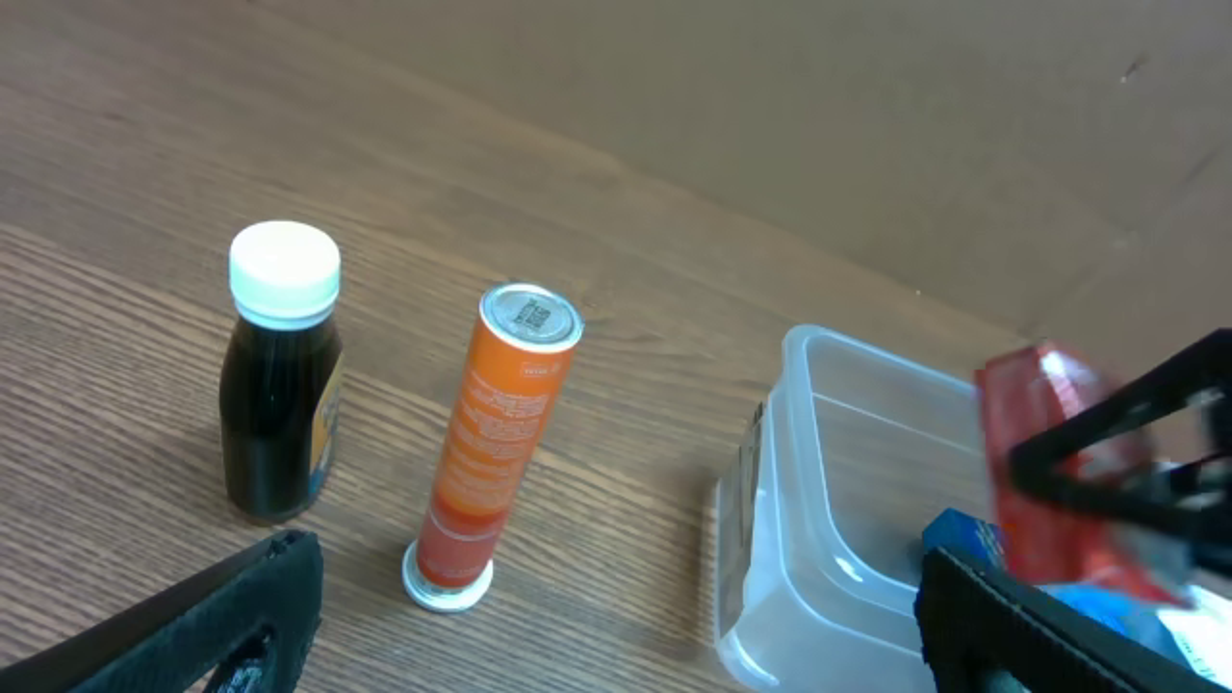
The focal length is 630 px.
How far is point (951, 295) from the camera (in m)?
0.619
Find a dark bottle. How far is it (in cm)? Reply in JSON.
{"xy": [280, 376], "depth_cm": 19.0}
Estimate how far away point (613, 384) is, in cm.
36.4
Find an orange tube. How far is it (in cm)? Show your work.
Location: (497, 443)
Endpoints: (445, 435), (529, 463)
Apparent span = √((529 − 445)² + (463 − 435)²) = 89 px
Real span ≈ 2.6 cm
Depth = focal length × real span ÷ apparent span = 630 × 2.6 ÷ 89 = 18.4 cm
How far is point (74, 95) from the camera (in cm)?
39.1
